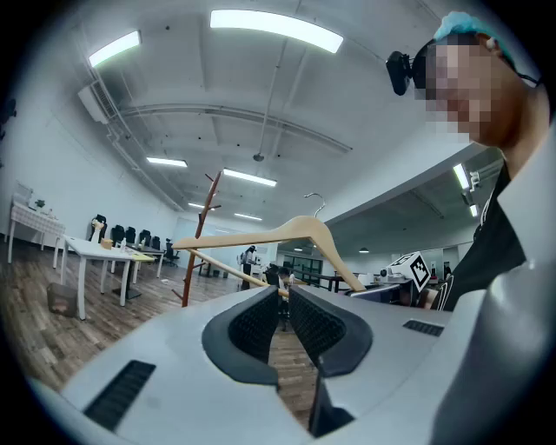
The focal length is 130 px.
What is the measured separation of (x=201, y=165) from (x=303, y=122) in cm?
342.9

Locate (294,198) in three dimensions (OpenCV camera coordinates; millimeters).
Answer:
(569, -895, 4991)

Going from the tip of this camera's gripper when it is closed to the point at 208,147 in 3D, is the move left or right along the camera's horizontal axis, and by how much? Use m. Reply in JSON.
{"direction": "left", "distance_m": 1.926}

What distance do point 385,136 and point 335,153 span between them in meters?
1.292

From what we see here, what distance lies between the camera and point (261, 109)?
178.4 cm

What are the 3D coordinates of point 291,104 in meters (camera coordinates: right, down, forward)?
(0.180, -1.876, 1.690)

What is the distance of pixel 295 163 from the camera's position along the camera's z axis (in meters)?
3.263

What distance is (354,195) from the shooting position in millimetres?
2029

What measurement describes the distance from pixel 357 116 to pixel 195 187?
6.178m

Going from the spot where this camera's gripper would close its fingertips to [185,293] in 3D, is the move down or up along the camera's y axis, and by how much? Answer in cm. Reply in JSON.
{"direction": "down", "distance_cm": 37.7}

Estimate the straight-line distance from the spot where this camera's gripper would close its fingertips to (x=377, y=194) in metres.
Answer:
1.995

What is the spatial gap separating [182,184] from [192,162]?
2064 millimetres

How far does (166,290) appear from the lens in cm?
214.8

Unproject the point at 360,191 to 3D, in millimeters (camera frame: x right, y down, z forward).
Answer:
(1296, -490, 1918)

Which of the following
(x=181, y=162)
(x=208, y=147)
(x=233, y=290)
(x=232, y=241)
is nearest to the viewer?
(x=232, y=241)

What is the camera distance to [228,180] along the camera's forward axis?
439.4 centimetres

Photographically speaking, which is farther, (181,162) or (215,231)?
(215,231)

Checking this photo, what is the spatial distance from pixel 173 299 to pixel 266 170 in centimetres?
386.8

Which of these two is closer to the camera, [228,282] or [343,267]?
[343,267]

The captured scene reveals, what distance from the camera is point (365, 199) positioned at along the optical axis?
69.13 inches

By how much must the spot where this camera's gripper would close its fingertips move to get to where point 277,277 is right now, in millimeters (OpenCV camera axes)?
(-52, 888, 1999)

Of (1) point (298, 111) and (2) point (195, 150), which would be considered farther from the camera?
(2) point (195, 150)

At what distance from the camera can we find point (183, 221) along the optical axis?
17.010 feet

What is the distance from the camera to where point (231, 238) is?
8.18 inches

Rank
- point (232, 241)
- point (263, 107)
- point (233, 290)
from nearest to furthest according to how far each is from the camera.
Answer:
point (232, 241)
point (263, 107)
point (233, 290)

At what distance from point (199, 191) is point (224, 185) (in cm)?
174.6

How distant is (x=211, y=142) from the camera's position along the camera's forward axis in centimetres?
282.7
